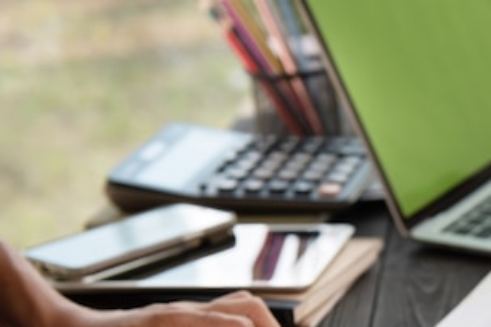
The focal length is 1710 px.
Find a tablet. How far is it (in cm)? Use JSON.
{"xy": [234, 261], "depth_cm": 114.3}
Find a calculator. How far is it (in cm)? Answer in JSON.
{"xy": [240, 171], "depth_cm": 129.2}
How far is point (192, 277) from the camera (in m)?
1.12
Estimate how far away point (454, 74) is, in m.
1.28
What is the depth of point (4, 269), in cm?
105.5
